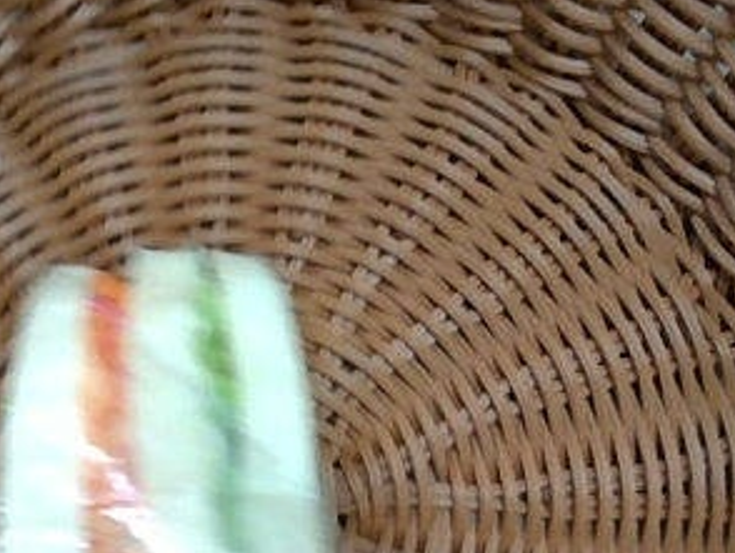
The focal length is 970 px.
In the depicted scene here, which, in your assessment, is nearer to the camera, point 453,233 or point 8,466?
point 8,466

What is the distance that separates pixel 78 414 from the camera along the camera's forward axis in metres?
0.139

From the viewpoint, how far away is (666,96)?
20.1 centimetres

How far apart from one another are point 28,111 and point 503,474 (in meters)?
0.128

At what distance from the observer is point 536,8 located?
20.4cm

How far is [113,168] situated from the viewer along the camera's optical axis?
0.210 m

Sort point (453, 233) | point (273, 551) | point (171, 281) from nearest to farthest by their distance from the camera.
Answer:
point (273, 551) < point (171, 281) < point (453, 233)

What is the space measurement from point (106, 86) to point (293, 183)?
46 mm

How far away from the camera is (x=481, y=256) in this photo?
208 mm

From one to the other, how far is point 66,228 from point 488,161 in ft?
0.298

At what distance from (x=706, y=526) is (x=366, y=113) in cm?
11.2

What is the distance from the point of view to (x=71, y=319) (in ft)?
0.493

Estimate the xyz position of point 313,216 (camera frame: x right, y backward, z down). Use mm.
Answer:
(-12, -209, -12)

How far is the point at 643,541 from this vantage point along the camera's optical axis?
0.201m

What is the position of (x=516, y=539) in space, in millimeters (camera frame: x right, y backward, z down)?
(31, -201, 55)

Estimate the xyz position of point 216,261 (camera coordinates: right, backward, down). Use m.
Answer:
(-0.026, -0.165, -0.002)

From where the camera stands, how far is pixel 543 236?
20.8 centimetres

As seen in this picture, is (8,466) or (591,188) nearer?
(8,466)

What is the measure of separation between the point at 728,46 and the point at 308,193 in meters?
0.084

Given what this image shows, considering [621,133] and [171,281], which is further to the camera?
[621,133]

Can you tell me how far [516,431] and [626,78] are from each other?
0.074 m

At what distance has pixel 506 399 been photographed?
206 mm

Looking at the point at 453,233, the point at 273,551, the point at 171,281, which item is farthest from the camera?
the point at 453,233
